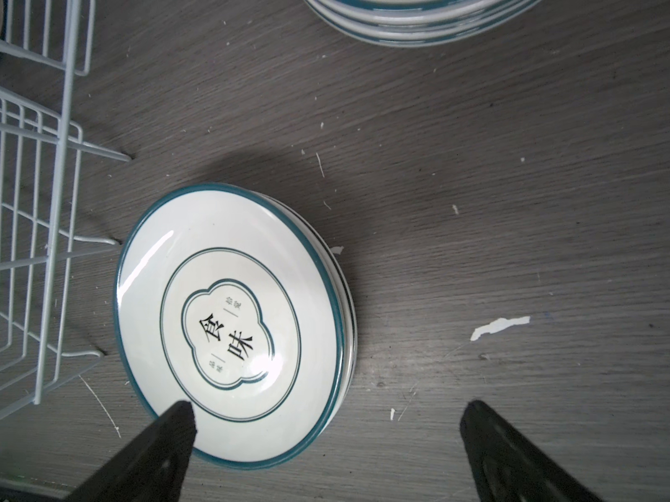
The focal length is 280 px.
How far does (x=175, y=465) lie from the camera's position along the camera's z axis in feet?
0.269

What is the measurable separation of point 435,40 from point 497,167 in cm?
7.2

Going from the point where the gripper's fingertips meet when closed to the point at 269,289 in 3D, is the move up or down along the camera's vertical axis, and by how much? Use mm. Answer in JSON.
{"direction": "up", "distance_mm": 29}

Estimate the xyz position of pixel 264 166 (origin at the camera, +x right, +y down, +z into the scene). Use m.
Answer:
(-0.052, -0.058, 0.208)

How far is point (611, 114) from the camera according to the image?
0.146 meters

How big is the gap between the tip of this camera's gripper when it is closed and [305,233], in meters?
0.092

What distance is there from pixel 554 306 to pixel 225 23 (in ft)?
0.916

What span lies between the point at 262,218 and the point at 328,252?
0.141 ft

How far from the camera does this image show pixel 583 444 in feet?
0.531

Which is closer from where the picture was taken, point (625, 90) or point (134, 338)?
point (625, 90)

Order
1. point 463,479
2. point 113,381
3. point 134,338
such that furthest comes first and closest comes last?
point 113,381
point 134,338
point 463,479

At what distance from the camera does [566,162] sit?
0.153m

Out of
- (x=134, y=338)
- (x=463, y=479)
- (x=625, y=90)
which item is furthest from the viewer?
(x=134, y=338)

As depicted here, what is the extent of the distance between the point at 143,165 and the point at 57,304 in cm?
18.4

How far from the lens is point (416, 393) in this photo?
7.43 inches

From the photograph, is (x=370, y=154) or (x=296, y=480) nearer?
(x=370, y=154)

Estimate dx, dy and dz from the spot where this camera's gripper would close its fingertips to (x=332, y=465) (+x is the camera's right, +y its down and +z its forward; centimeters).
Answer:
(-0.2, 10.1, 11.8)

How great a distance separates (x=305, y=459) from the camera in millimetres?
220

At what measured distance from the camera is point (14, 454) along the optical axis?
0.351m

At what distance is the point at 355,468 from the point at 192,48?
321 mm

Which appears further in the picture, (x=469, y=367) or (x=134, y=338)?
(x=134, y=338)

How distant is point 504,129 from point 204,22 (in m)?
0.221

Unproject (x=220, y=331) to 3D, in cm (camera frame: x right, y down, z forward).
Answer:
(-7.7, 5.1, 18.9)

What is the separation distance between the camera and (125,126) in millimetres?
244

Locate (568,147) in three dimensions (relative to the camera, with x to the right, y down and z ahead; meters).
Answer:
(0.125, -0.052, 0.152)

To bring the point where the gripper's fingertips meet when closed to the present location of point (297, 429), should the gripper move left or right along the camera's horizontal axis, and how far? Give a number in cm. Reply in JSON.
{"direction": "left", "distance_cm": 2.3}

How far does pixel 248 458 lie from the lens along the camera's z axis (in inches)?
7.30
